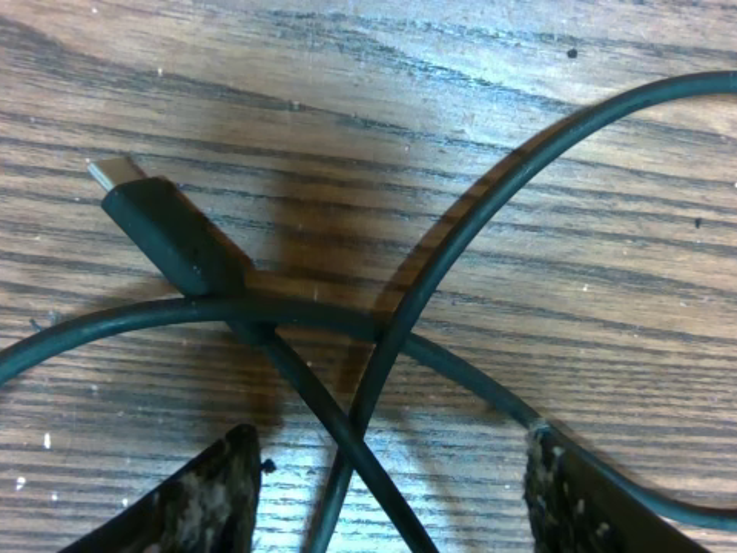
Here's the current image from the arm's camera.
1. Please report the distance between the lens and the spot at (344,129).
[A] 5.9 cm
[B] 9.4 cm
B
2. Quick one: depth of the spot at (631,143)?
[A] 9.7 cm
[B] 21.0 cm
[C] 4.4 cm
[D] 2.0 cm
A
3. Looking at this photo, what's the depth of the spot at (298,524)?
[A] 5.8 cm
[B] 3.1 cm
[C] 20.3 cm
[D] 10.9 cm
D
4. Tell me the distance from the camera to the spot at (396,211).
[A] 25.7 cm
[B] 15.8 cm
[C] 41.7 cm
[D] 9.7 cm
D
